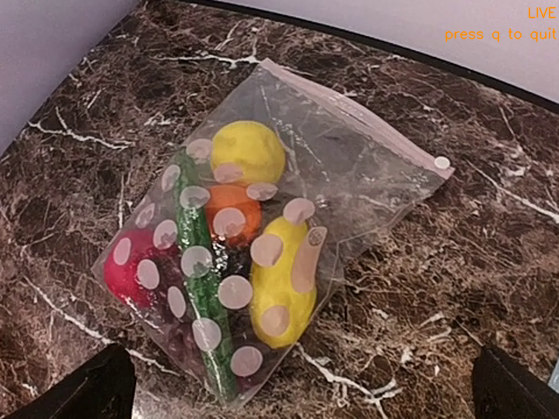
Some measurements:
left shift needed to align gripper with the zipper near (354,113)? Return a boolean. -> False
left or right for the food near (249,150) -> left
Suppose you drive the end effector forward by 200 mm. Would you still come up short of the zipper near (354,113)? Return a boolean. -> True
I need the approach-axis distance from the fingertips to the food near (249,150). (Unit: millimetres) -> 289
